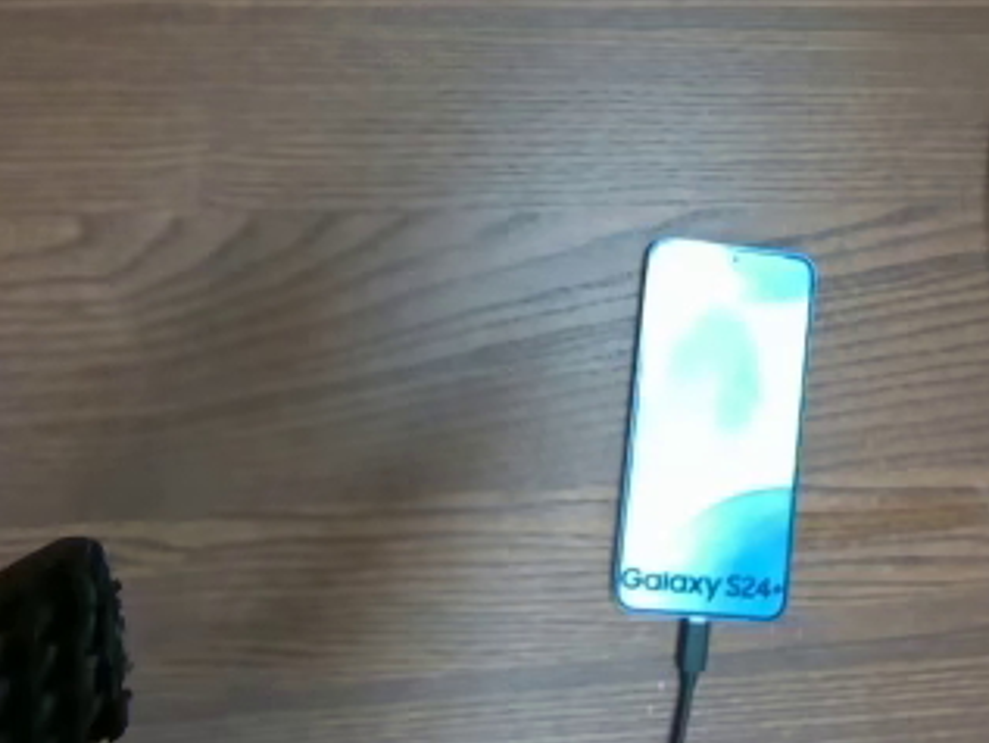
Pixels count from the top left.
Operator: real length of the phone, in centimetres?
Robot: Somewhere around 16cm.
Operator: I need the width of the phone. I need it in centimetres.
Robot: roughly 8cm
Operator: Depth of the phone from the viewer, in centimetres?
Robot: I'd say 45cm.
